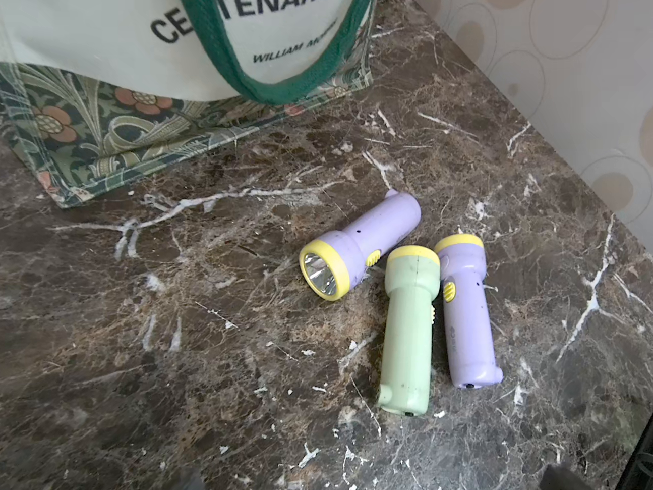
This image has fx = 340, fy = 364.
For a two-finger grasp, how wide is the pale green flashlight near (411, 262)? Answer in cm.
3.5 cm
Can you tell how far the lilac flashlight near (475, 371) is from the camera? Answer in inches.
10.2 in
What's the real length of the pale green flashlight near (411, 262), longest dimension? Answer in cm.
12.0 cm
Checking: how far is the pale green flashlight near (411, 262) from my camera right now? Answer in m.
0.267 m
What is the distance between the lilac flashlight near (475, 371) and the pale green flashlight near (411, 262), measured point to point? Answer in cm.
9.2 cm
